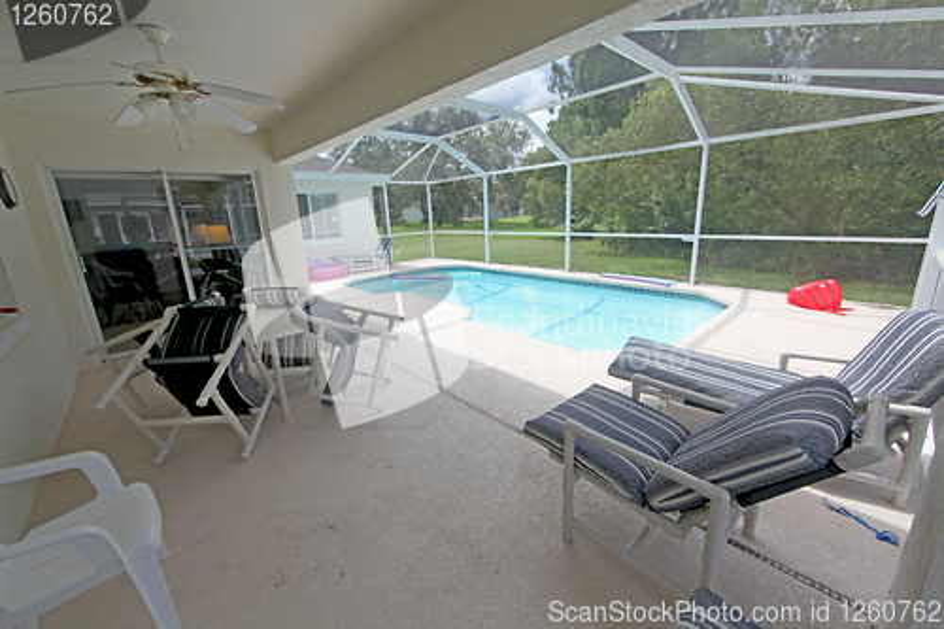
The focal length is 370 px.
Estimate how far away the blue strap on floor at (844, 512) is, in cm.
149.4
